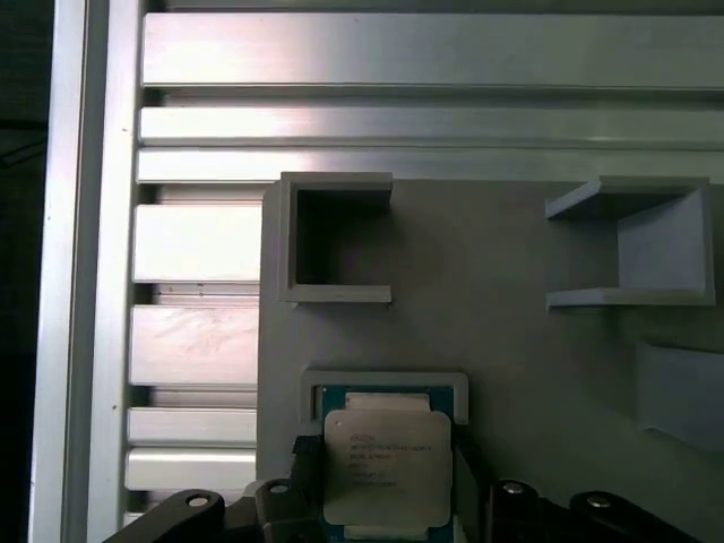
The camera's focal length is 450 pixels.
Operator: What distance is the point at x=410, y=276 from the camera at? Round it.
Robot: About 17 cm
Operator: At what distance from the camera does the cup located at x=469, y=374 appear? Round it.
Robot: I can't see the cup here.
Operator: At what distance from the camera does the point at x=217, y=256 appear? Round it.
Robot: About 18 cm
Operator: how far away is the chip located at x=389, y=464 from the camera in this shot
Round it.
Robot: About 15 cm
